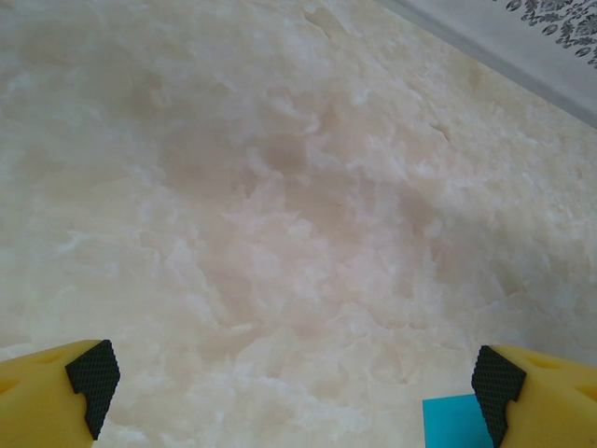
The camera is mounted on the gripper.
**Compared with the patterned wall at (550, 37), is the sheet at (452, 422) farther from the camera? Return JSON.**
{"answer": false}

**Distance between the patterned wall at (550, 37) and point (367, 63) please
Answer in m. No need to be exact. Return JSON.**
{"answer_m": 0.25}

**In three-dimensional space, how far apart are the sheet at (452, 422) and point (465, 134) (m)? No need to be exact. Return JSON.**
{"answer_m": 0.27}

